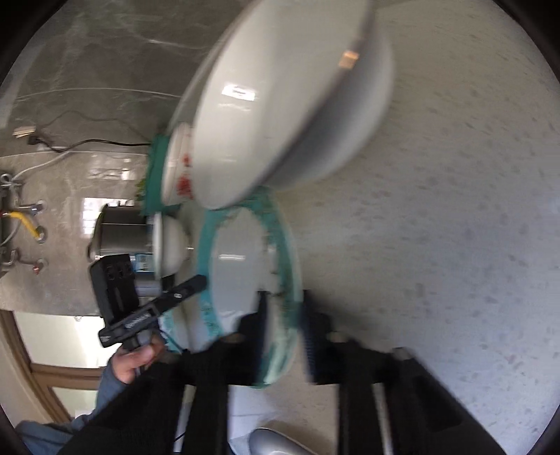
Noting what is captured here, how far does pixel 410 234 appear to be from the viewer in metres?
0.083

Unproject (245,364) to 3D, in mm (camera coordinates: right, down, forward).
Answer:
(-13, 45, 71)

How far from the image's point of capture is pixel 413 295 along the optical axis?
0.262 ft

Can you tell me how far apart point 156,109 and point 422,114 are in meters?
0.450

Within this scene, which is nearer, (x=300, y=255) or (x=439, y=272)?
(x=439, y=272)

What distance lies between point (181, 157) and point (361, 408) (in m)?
0.264

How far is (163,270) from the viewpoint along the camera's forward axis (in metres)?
0.321

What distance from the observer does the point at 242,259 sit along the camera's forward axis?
193 millimetres

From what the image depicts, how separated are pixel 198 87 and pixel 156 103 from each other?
0.123 metres

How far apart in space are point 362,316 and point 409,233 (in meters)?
0.047

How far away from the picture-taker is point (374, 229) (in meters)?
0.097

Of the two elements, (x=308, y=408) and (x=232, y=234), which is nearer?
(x=308, y=408)

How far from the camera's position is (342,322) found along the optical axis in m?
0.110

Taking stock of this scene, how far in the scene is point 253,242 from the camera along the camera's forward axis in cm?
17.8

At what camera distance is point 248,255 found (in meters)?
0.184

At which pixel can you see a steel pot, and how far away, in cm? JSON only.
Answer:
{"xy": [118, 230], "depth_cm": 40.8}

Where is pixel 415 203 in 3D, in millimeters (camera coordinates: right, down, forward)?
(59, -17, 81)

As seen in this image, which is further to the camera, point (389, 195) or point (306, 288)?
point (306, 288)
